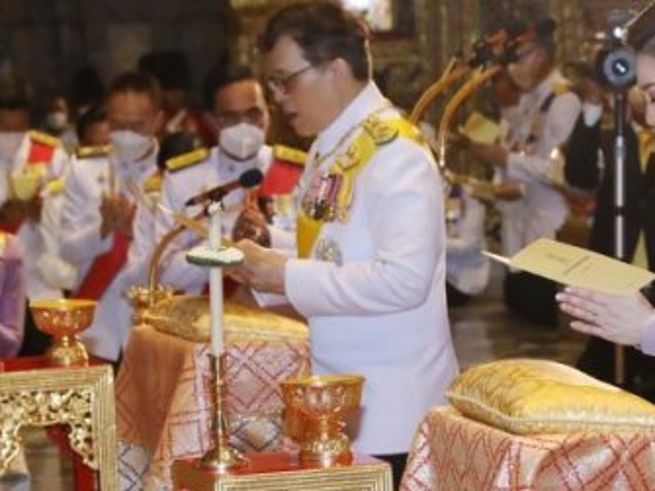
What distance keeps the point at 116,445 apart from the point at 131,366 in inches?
18.8

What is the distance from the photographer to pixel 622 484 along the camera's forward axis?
13.6ft

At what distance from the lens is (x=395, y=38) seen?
1577cm

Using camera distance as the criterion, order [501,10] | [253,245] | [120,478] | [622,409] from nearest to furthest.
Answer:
[622,409]
[253,245]
[120,478]
[501,10]

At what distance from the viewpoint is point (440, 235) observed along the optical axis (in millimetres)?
5334

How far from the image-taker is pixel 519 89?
13.8m

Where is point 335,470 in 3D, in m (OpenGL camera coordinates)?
(0.01, -0.37, -4.18)

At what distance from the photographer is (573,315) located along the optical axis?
432 cm

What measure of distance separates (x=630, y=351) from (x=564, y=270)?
5.91m

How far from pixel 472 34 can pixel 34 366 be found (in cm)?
972

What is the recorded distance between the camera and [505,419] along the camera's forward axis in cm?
420

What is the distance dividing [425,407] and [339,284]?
0.41 metres

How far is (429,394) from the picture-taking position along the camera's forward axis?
17.9 ft

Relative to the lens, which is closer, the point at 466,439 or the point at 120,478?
the point at 466,439

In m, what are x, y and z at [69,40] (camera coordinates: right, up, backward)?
(-2.01, 1.60, -19.75)

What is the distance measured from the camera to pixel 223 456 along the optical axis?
13.7 feet

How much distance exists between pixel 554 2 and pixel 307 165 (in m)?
9.95

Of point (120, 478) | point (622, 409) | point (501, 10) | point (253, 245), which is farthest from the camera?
point (501, 10)

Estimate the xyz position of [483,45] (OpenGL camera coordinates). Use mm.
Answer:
(391, 498, -6306)

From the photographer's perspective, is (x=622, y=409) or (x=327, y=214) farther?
(x=327, y=214)

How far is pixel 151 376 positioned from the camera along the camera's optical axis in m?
6.43

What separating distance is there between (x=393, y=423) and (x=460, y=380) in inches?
36.5

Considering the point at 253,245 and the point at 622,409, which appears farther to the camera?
the point at 253,245
